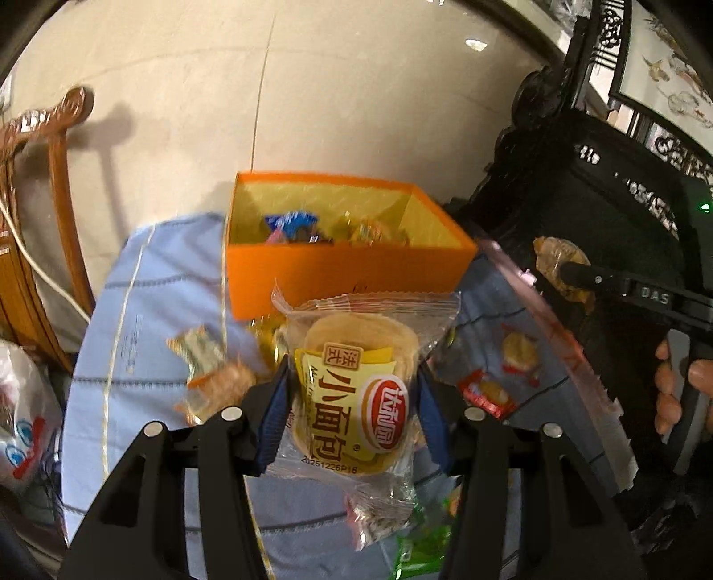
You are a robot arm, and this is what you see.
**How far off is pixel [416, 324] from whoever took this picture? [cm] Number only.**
11

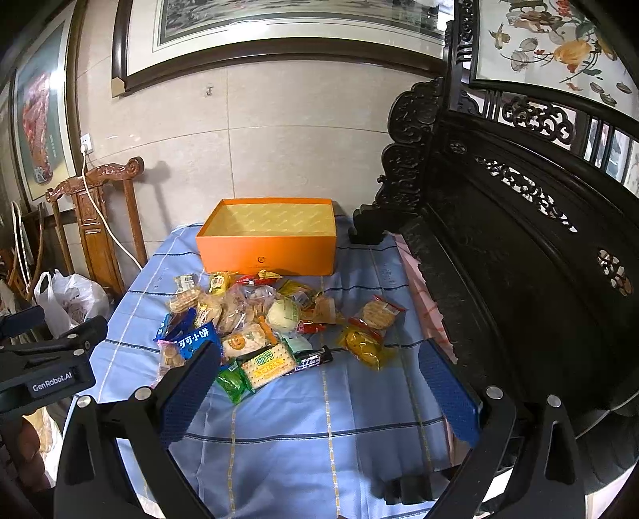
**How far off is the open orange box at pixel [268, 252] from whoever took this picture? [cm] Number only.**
56

